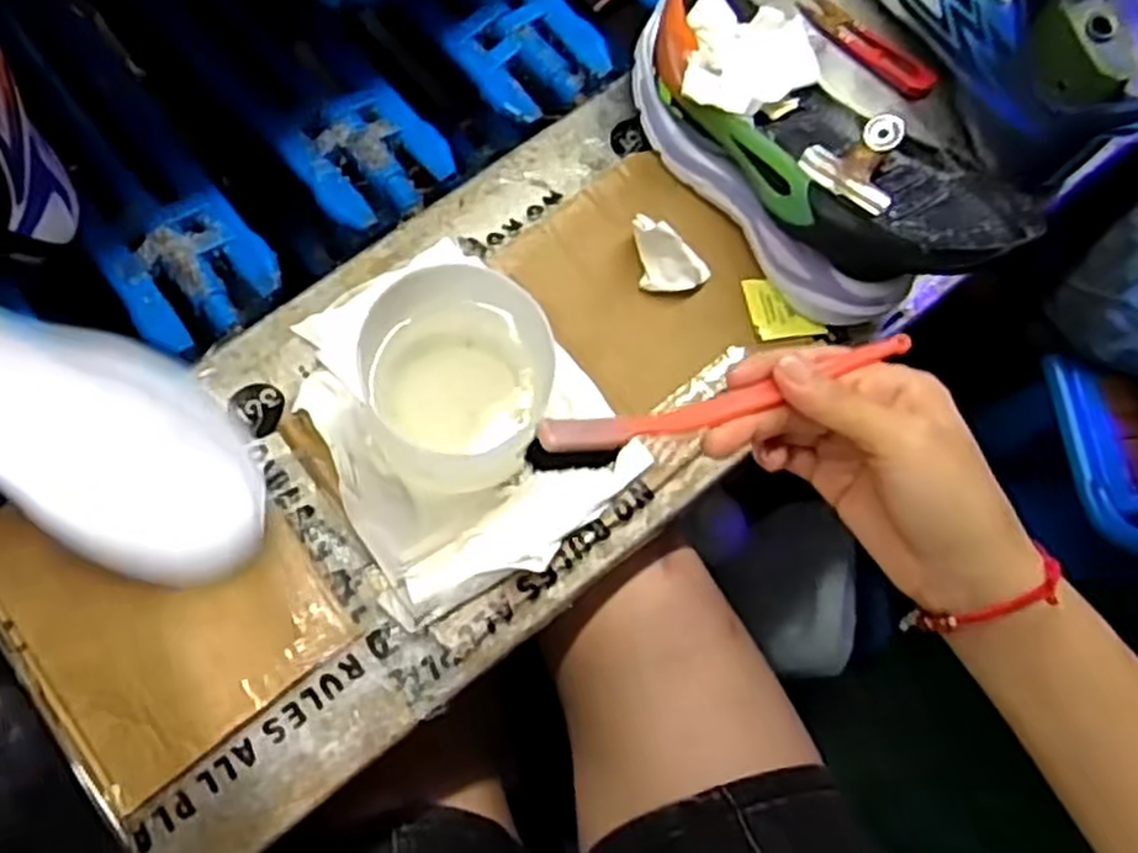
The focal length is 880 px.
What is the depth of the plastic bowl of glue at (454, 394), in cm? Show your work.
Edge pixels: (454, 261), (454, 498)
Real size across the view: about 12.3 cm
Apparent size = 498 - 261 = 237 px
Distance = focal length * real size / apparent size = 880 * 12.3 / 237 = 45.7 cm
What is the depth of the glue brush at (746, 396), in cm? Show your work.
Edge pixels: (543, 449), (911, 348)
Real size across the view: about 15.5 cm
Apparent size = sqrt((911 - 543)^2 + (449 - 348)^2) = 382 px
Distance = focal length * real size / apparent size = 880 * 15.5 / 382 = 35.7 cm
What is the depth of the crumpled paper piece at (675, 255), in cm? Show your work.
Edge pixels: (667, 221), (667, 295)
Real size across the view: about 4.3 cm
Apparent size = 295 - 221 = 74 px
Distance = focal length * real size / apparent size = 880 * 4.3 / 74 = 51.1 cm
